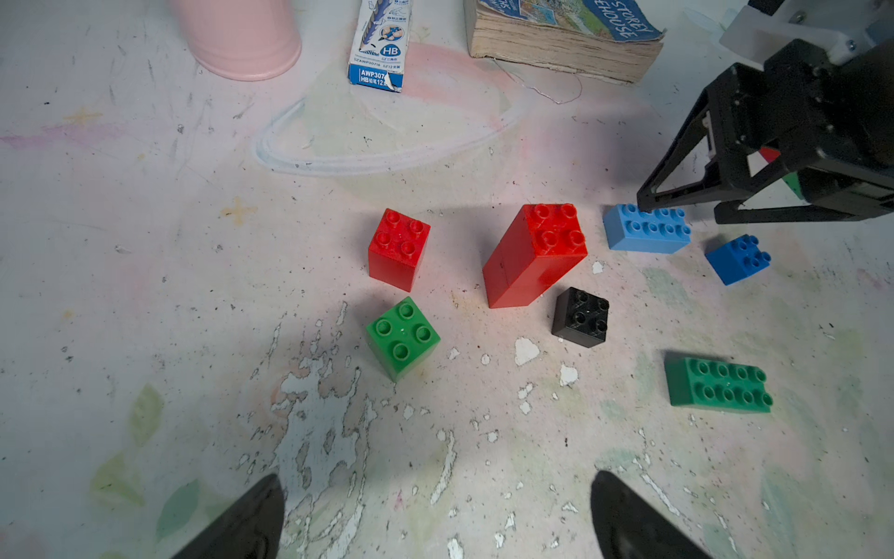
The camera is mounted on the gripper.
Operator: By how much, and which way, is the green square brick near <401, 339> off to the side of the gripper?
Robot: Left: 0.020 meters.
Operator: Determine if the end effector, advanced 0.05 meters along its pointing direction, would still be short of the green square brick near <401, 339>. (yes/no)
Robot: Yes.
